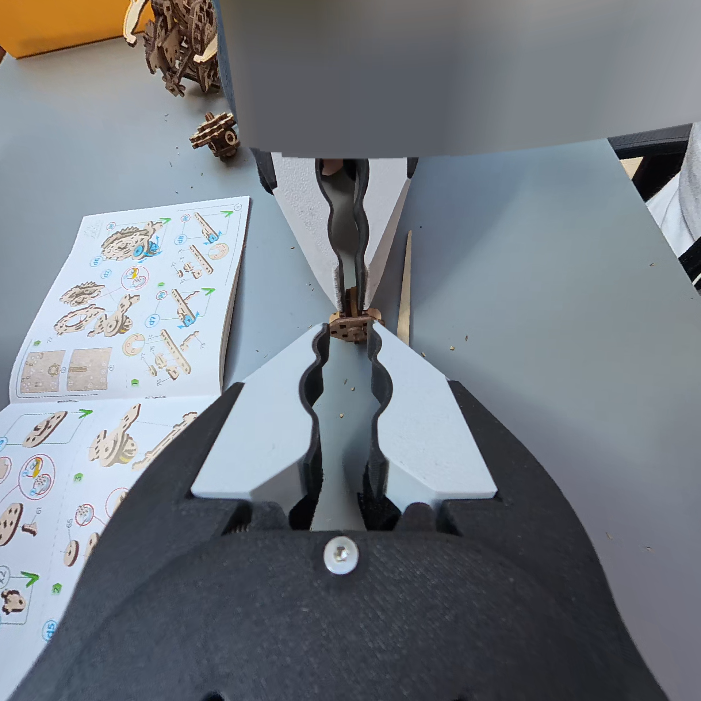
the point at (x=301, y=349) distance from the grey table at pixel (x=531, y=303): 13.8cm.
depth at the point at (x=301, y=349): 11.1cm.
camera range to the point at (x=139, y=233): 22.7cm.
